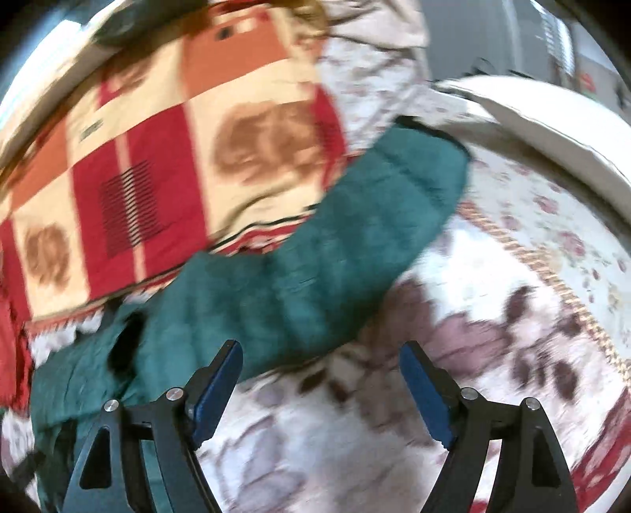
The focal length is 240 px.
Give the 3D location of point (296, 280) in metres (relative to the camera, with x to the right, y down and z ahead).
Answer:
(-0.022, 0.001, 0.250)

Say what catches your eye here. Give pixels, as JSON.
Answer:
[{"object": "white pillow", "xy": [552, 118]}]

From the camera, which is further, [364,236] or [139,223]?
[139,223]

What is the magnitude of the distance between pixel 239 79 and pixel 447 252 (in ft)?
1.238

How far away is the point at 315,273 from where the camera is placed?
243 mm

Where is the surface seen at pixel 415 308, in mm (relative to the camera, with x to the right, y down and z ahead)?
(75, 22, 176)

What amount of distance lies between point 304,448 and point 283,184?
30.7cm

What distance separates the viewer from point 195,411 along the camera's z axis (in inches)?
2.43

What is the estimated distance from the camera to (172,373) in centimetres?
15.9

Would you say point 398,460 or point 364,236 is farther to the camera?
point 364,236

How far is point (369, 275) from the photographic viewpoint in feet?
0.661

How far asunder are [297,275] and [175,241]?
8.16 inches

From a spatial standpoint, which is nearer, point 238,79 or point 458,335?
point 458,335

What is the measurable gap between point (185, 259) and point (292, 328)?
0.733 ft

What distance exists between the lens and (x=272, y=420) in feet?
0.550

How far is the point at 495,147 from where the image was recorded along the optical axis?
0.205 metres

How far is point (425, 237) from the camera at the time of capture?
0.569 feet

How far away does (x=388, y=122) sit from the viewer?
1.062ft
